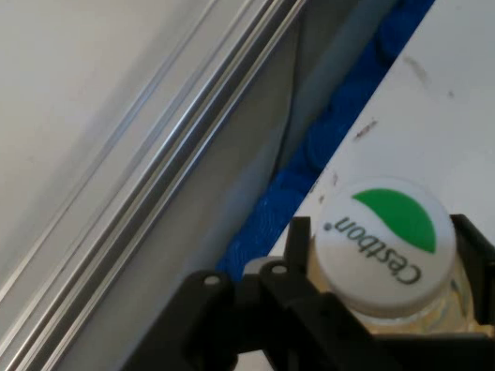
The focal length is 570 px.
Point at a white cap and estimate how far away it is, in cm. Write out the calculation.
Pixel: (385, 235)
Edge pixels: (363, 181), (410, 314)
Size in pixels = sqrt((410 - 363)**2 + (314 - 181)**2) = 141 px
Physical size ~ 3.9 cm
Distance = focal length * physical size / size in pixels = 570 * 3.9 / 141 = 15.8 cm
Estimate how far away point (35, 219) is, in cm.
47.8
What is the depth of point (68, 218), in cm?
47.9
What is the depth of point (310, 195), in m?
0.394
